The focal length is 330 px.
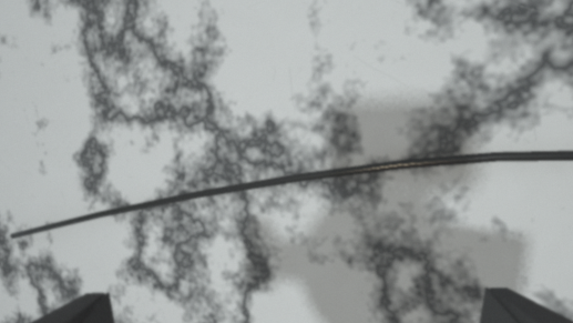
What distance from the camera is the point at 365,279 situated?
19.5cm

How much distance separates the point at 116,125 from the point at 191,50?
0.269 ft

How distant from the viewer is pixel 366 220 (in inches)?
7.59

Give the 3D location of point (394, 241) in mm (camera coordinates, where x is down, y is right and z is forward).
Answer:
(46, 62, 188)

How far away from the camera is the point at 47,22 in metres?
0.266

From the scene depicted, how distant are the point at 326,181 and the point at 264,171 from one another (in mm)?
41

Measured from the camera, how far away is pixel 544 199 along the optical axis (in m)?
0.161

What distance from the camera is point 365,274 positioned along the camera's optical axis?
0.195 meters

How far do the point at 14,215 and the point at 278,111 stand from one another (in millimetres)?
259

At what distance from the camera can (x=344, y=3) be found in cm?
18.8

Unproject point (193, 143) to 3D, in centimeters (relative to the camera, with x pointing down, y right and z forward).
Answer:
(-1.2, -6.3, 23.0)

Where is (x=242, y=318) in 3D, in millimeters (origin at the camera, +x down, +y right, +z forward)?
(107, -30, 227)

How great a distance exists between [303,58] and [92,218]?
19.9 centimetres

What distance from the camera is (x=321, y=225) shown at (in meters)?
0.202

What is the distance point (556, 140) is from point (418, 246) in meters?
0.086

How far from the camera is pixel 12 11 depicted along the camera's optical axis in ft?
0.912

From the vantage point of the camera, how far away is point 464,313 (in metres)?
0.178
